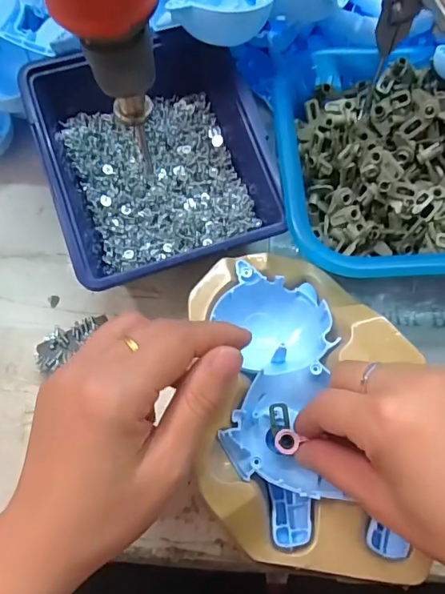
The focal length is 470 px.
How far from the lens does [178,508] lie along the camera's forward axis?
285 millimetres

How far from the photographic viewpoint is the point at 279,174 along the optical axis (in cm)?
30.9

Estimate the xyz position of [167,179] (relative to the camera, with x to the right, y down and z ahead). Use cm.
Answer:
(-4.1, -8.8, 34.8)

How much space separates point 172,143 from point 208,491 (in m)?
0.246

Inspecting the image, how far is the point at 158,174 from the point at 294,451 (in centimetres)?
21.8

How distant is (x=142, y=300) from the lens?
1.113 feet

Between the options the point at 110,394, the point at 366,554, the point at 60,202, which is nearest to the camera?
the point at 110,394

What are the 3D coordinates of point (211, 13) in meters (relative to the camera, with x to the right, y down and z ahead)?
(-0.007, -0.171, 0.280)

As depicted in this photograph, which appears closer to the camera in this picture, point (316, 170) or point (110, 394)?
point (110, 394)

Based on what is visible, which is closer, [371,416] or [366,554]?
[371,416]

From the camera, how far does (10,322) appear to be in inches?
12.95

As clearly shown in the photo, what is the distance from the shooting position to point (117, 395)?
0.182 metres

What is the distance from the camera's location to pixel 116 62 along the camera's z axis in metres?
0.160

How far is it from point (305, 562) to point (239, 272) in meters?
0.166

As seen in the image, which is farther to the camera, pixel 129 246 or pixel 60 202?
pixel 129 246

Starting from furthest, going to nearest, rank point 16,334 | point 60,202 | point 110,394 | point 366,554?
1. point 16,334
2. point 60,202
3. point 366,554
4. point 110,394

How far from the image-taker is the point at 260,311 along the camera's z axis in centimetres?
30.3

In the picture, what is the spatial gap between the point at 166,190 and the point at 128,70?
18.5cm

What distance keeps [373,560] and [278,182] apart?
22.9 cm

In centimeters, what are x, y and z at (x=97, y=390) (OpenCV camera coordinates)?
(-5.0, 3.7, 18.5)

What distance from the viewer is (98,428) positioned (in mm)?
179

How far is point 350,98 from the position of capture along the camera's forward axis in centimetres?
35.3

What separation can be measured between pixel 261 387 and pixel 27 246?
20.8 cm
